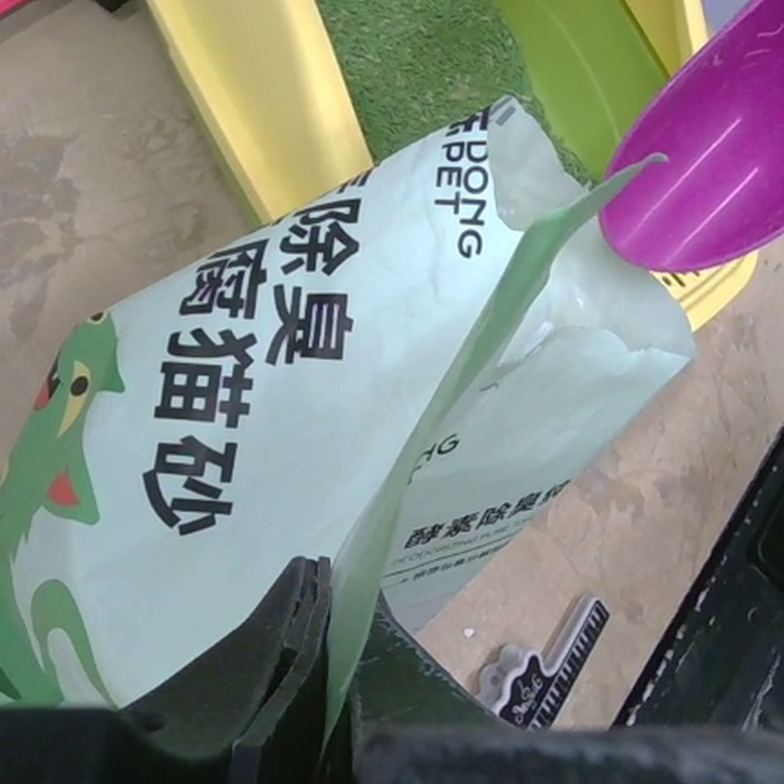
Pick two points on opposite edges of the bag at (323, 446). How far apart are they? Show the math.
Physical span: about 13.8 cm
Edge pixels: (162, 282), (462, 587)
Span in the image = sqrt((462 - 162)^2 + (587 - 282)^2) = 428 px
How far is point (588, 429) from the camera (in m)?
0.227
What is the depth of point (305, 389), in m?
0.212
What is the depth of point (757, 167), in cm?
22.0
